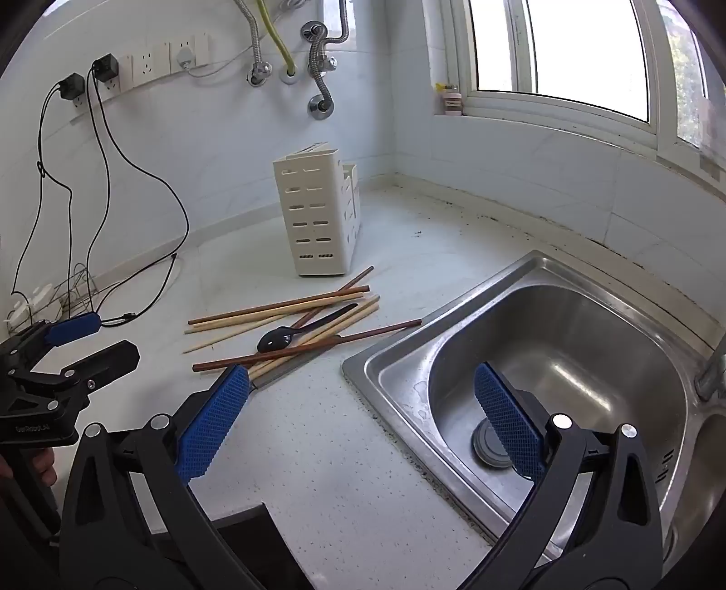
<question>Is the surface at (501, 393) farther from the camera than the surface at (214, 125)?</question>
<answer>No</answer>
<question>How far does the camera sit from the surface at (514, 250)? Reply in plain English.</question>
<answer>The surface at (514, 250) has a depth from the camera of 0.417 meters.</answer>
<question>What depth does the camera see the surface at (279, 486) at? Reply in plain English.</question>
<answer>The surface at (279, 486) lies at roughly 0.162 meters from the camera.</answer>
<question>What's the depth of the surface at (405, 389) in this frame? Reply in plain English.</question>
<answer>The z-distance from the camera to the surface at (405, 389) is 0.239 meters.</answer>
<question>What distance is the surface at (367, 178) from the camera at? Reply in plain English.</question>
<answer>From where the picture was taken, the surface at (367, 178) is about 0.723 meters away.</answer>
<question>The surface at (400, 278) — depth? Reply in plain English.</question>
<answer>The range from the camera to the surface at (400, 278) is 0.372 meters.</answer>
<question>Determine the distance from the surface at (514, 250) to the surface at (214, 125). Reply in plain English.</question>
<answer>The surface at (514, 250) and the surface at (214, 125) sit about 0.631 meters from each other.</answer>
